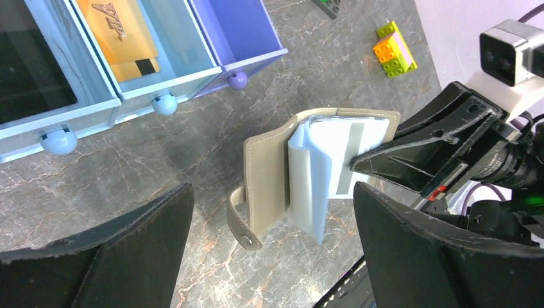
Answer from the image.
1. If you want to line up with the tan-orange block seen at (125,35), is it a left or a right move?
Left
2. Let me know the depth of the tan-orange block seen at (125,35). Report lengths in cm.
About 23.9 centimeters
3. How far sideways must you move the gripper to be aligned with the taupe cover seen at (266,186)? Report lengths in cm.
0.5 centimeters left
4. Measure how far the black block seen at (25,71) is from the gripper's fingertips. Report lengths in cm.
About 19.9 centimeters
5. Ignoring left-right and up-down, how far ahead of the fingers along the gripper's axis is the taupe cover seen at (266,186)? Report lengths in cm.
About 3.5 centimeters
